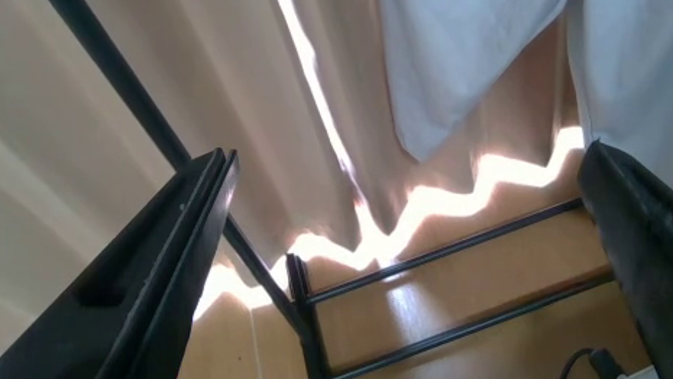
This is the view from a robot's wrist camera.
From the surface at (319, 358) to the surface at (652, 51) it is 26.8 inches.
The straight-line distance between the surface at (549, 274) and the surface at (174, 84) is 26.9 inches.
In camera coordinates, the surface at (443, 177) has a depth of 32.5 inches.
